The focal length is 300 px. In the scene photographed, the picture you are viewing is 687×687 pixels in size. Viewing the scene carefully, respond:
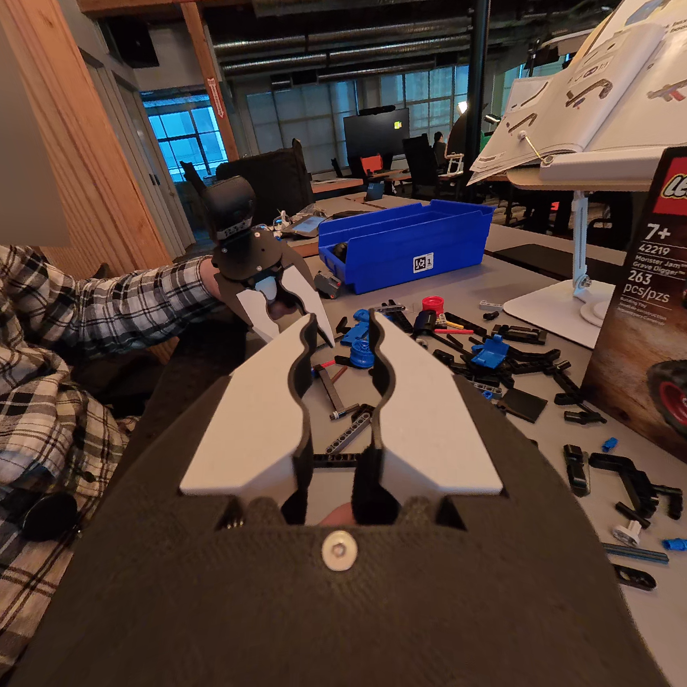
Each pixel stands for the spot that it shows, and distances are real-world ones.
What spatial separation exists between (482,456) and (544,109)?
0.488m

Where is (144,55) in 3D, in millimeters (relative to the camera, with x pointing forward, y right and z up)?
(4463, -2975, 4285)

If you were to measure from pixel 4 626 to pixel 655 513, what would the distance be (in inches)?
16.12

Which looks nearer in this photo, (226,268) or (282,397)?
(282,397)

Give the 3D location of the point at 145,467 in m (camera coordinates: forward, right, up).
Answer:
(0.066, -0.044, -0.027)

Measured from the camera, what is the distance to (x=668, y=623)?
144 millimetres

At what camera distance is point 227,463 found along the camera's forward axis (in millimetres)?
67

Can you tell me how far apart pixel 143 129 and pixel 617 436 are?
6583mm

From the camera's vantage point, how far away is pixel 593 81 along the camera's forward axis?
1.024 feet

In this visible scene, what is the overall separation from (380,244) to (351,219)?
0.206 m

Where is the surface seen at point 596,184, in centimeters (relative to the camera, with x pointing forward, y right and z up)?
(29.8, 25.0, 15.8)

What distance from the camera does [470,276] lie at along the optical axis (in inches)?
21.28

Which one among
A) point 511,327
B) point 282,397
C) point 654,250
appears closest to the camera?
point 282,397

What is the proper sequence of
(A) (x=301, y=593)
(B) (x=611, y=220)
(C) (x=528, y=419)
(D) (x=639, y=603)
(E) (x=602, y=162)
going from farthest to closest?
(B) (x=611, y=220), (E) (x=602, y=162), (C) (x=528, y=419), (D) (x=639, y=603), (A) (x=301, y=593)

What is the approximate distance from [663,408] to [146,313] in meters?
0.537

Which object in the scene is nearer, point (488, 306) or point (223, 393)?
point (223, 393)

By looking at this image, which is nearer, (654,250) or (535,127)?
(654,250)

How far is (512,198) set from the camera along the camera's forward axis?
88.02 inches

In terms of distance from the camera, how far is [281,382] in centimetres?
9.0

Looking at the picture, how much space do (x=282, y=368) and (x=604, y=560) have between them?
0.084 m

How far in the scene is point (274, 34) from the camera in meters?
4.538

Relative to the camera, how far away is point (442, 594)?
0.045 meters

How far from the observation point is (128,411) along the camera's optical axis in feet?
1.787
